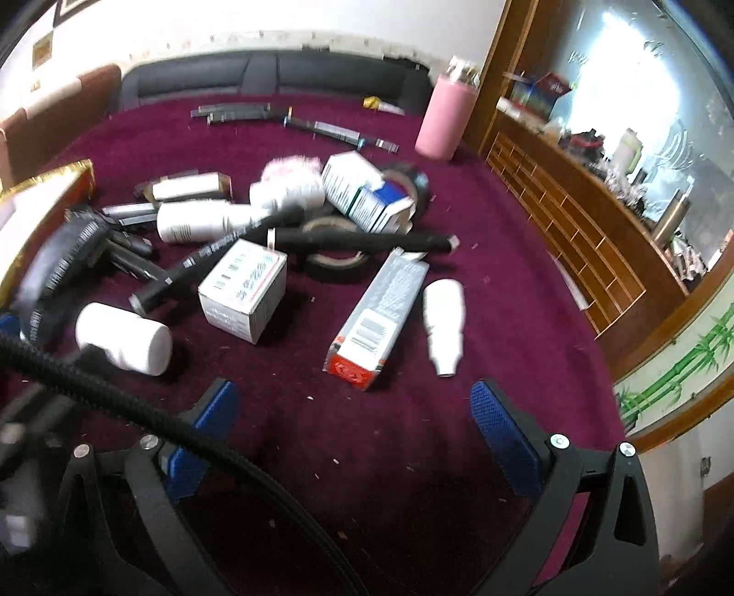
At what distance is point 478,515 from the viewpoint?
11.6 cm

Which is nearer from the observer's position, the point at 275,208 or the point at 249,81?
the point at 275,208

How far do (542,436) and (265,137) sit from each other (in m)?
0.44

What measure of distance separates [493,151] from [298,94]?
95.9 centimetres

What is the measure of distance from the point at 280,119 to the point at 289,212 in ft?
1.04

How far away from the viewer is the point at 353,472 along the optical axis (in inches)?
4.98

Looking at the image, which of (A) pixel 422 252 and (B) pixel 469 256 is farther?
(B) pixel 469 256

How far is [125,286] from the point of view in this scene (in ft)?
0.53

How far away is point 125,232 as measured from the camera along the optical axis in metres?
0.19

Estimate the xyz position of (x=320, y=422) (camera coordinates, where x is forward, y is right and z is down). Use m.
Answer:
(0.141, -0.018, 0.064)

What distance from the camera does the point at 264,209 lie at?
21.5 cm

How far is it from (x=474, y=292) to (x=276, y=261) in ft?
0.54

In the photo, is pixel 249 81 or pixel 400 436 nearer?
pixel 400 436

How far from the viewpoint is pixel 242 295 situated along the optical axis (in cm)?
13.9

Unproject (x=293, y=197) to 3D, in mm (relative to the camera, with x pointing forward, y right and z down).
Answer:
(218, -49, -85)

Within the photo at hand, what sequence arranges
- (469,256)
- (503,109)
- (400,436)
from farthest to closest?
(503,109), (469,256), (400,436)

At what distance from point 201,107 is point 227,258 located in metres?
0.48

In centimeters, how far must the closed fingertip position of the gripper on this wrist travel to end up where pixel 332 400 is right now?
3.0

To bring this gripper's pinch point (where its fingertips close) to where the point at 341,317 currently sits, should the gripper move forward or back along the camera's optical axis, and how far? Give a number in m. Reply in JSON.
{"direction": "forward", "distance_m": 0.057}

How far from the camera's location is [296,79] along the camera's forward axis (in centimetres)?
103.5

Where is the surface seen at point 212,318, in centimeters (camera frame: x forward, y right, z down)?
(15.2, -8.3, 1.1)

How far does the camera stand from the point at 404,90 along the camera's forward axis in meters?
1.14

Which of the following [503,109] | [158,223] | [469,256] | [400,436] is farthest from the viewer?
[503,109]

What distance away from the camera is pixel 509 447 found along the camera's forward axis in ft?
0.24

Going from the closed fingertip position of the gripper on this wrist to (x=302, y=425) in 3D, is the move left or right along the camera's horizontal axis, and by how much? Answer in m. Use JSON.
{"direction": "left", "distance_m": 0.028}

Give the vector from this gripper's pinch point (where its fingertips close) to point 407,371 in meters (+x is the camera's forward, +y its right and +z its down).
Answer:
(0.040, 0.032, 0.007)

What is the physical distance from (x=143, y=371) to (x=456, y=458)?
0.18 metres
